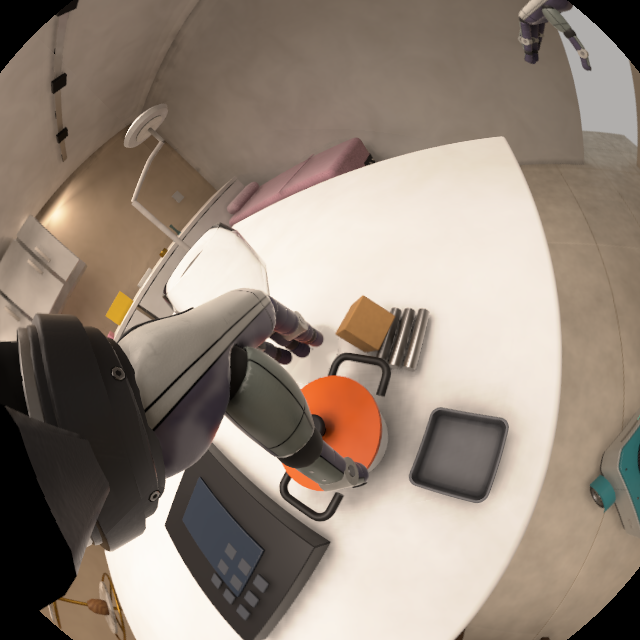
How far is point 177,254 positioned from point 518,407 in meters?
2.434

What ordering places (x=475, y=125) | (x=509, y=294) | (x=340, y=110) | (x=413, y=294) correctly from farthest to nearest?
(x=340, y=110)
(x=475, y=125)
(x=413, y=294)
(x=509, y=294)

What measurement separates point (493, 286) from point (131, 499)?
14.14 inches

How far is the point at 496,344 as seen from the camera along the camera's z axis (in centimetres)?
22.5

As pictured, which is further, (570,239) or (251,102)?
(251,102)

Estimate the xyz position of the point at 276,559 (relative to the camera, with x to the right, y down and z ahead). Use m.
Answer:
(-0.051, 0.281, 0.184)

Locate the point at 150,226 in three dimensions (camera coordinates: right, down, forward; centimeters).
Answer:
(-213.4, -117.7, 239.4)

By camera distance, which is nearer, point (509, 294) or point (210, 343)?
point (210, 343)

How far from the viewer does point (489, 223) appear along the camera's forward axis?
308mm

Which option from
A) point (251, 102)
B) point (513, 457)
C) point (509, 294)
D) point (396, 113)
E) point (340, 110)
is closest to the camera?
point (513, 457)

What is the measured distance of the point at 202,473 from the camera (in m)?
0.328

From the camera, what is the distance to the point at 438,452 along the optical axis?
0.203 m

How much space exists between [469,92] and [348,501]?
7.219ft

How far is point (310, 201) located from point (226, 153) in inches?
97.77

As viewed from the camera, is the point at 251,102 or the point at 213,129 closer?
the point at 251,102

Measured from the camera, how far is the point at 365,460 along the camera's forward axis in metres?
0.187

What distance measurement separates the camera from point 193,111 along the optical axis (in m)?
1.785

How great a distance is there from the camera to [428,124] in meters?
1.340

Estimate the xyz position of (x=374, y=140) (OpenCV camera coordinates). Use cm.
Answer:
(47.3, -155.9, 168.2)

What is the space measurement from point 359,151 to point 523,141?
4.445ft

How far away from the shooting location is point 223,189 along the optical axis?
2.231 m

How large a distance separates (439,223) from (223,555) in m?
0.635

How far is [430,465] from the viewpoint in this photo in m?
0.199
